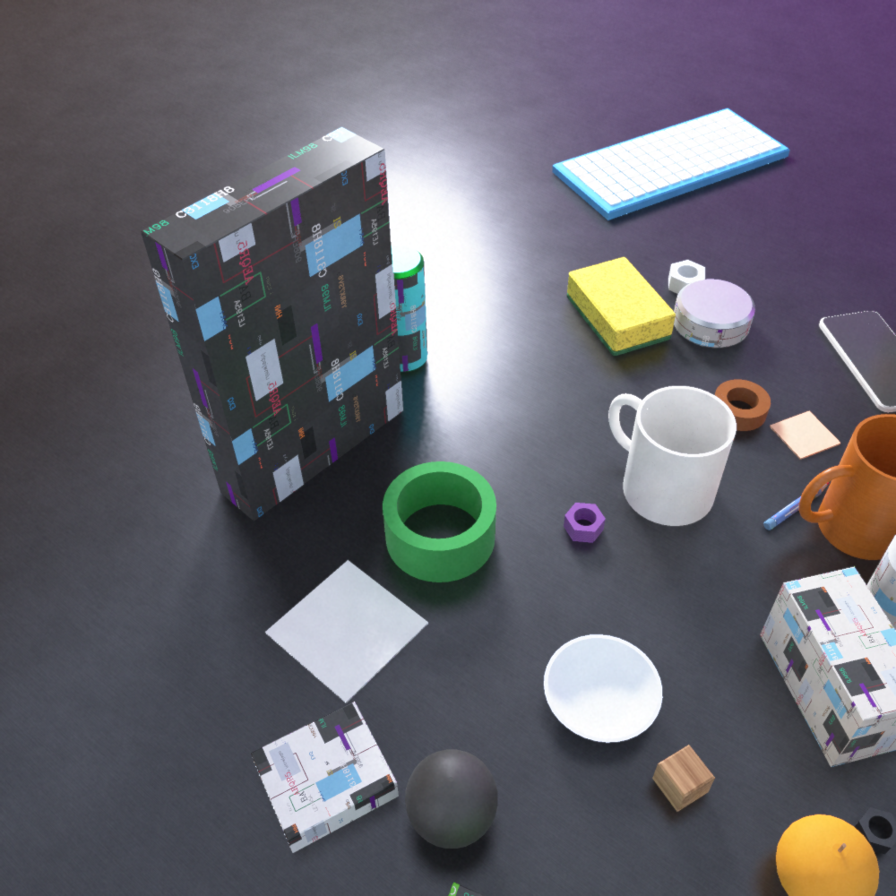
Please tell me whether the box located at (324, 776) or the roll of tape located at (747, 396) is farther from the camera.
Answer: the roll of tape
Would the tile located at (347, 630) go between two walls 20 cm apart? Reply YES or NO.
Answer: YES
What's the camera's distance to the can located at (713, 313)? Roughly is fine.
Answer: 102 cm
